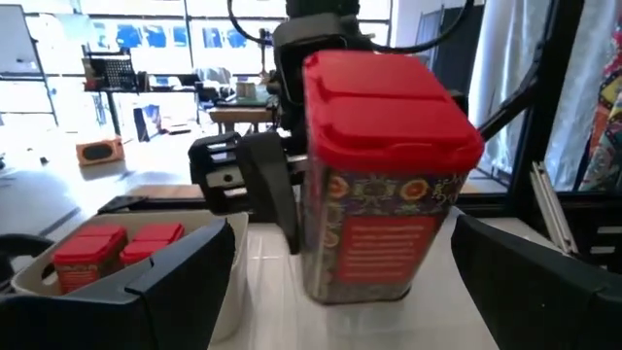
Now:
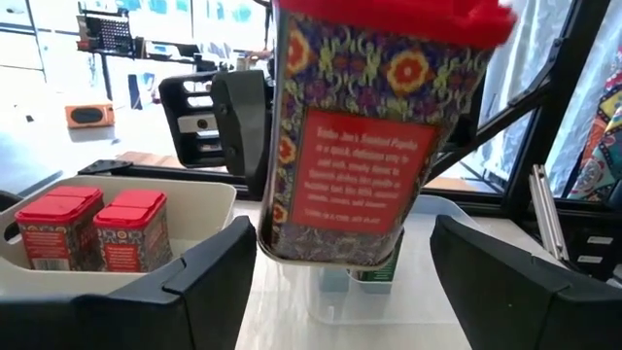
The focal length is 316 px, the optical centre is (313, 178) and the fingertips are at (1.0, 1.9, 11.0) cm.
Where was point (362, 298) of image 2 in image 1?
[378, 309]
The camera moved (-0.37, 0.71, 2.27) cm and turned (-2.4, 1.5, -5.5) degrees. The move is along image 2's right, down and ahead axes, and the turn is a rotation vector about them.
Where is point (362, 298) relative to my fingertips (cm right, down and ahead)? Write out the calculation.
Match in image 1: (378, 309)
Lens distortion: small
Corrected for the turn = (378, 309) rotated by (2.4, -1.5, 5.5) degrees = (357, 298)
Shift in x = 357 − 362 = -5 px, too small to triangulate
Depth by eye ≈ 34.9 cm
Right of the camera = (x − centre x) × depth ÷ focal length = (362 − 313) × 34.9 ÷ 316 = 5.4 cm
Down from the camera = (y − centre y) × depth ÷ focal length = (298 − 178) × 34.9 ÷ 316 = 13.3 cm
From the fingertips = (right, down, depth) − fingertips = (5.4, 13.3, 34.9) − (1.0, 1.9, 11.0) = (4.4, 11.4, 23.9) cm
Would closing now pinch that exact spot? no
